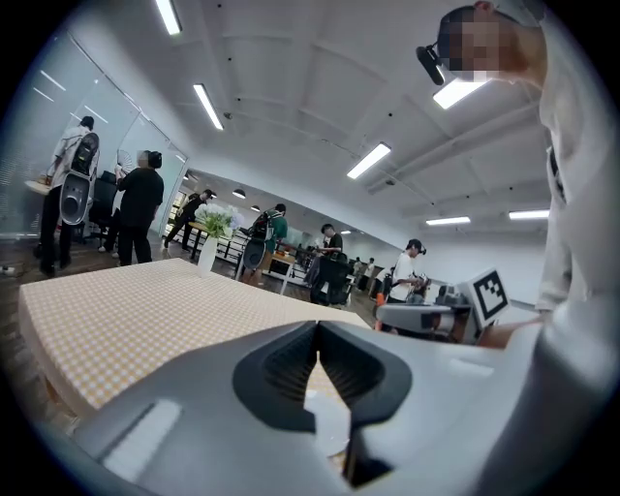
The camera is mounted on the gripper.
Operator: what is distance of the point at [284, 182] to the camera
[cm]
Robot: Around 355.2 centimetres
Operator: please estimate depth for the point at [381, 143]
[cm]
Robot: Around 171.6 centimetres
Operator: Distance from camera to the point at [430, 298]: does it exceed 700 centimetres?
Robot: No
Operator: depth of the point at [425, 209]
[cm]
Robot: Around 374.3 centimetres
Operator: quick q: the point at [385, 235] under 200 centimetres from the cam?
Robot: No
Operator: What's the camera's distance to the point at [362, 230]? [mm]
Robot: Around 4101 millimetres
